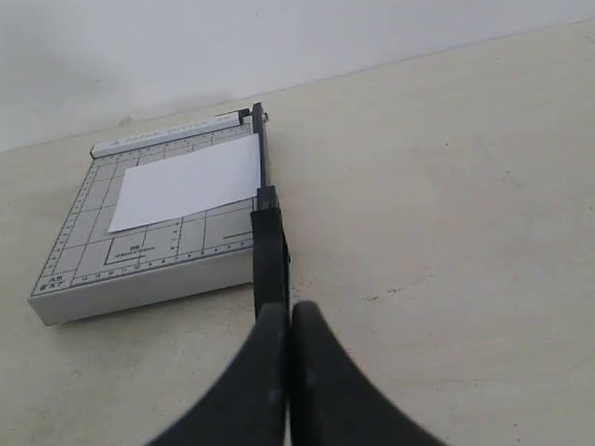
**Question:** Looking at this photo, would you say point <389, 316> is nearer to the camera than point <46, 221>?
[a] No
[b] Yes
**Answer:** b

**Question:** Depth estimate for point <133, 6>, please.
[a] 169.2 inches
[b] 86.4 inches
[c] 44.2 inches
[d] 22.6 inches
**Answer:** d

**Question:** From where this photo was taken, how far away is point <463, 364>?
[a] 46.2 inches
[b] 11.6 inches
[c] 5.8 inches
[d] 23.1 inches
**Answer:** b

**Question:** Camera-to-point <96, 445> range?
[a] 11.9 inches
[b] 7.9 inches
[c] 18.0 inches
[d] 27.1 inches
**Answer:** a

